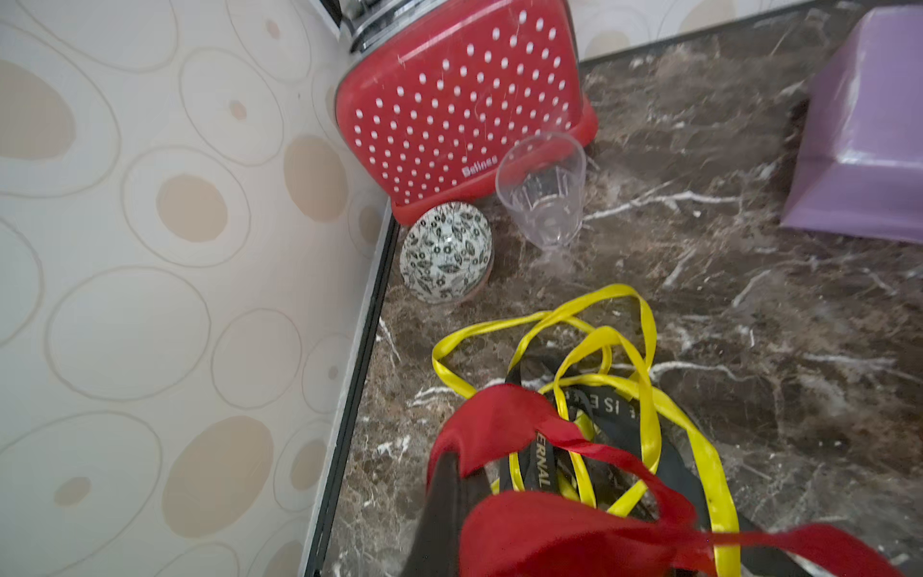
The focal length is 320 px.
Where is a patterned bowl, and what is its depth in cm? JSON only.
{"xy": [447, 253], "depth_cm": 40.9}
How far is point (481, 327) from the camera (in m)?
0.365
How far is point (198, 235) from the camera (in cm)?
30.8
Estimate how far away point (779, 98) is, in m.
0.321
